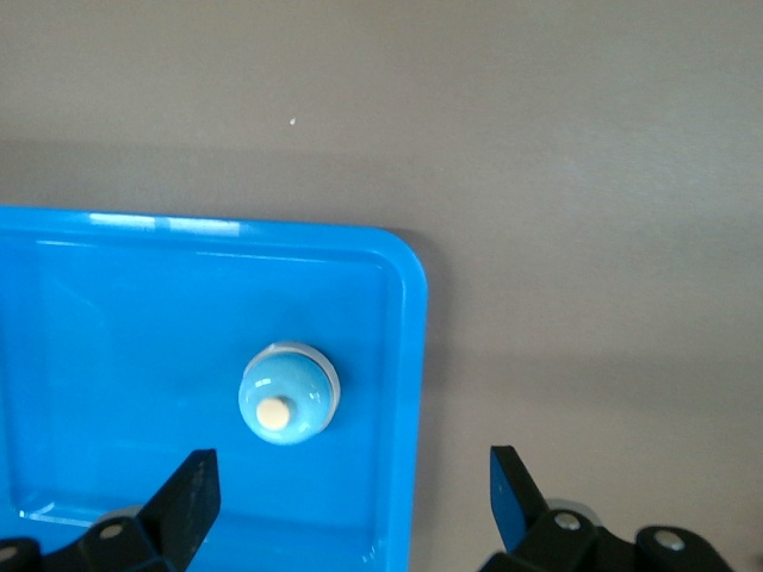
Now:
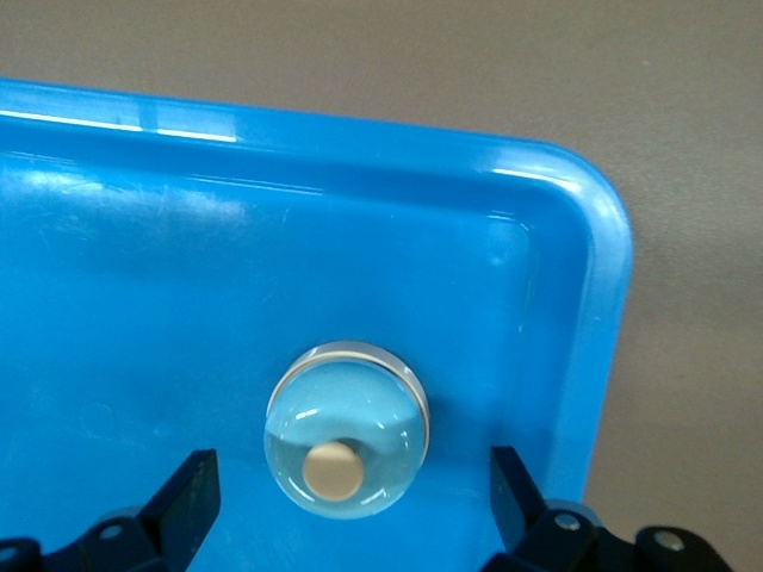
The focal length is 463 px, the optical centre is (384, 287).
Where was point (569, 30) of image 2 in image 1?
[396, 152]
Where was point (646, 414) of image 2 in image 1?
[470, 374]
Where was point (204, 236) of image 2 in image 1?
[198, 284]
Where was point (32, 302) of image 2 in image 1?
[101, 329]
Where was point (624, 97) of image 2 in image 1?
[432, 188]
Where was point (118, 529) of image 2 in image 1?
on the gripper
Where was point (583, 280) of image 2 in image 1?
[402, 300]
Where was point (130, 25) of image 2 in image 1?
[147, 165]
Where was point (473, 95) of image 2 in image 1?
[346, 193]
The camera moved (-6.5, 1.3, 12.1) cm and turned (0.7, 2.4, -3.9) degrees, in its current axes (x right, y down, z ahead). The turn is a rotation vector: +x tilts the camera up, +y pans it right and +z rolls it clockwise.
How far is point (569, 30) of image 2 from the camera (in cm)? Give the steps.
Same point in image 1: (396, 152)
Lens distortion: small
With the camera's turn undone = (396, 152) rotated by (-0.7, -2.4, 3.9) degrees = (386, 159)
Parallax in x = 386 − 569 = -183 px
Pixels from centre = 386 − 384 = 2 px
Depth = (focal length × move right − pixels from centre × move ahead) / parallax = (463 × (-6.5) − 2 × 12.1) / (-183) = (-3009.5 − 24.2) / (-183) = -3033.7 / (-183) = 16.6 cm
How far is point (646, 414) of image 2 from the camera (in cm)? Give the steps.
Same point in image 1: (470, 374)
Lens distortion: small
With the camera's turn undone = (470, 374) rotated by (-0.7, -2.4, 3.9) degrees = (444, 384)
Parallax in x = 444 − 646 = -202 px
Pixels from centre = 444 − 384 = 60 px
Depth = (focal length × move right − pixels from centre × move ahead) / parallax = (463 × (-6.5) − 60 × 12.1) / (-202) = (-3009.5 − 726) / (-202) = -3735.5 / (-202) = 18.5 cm
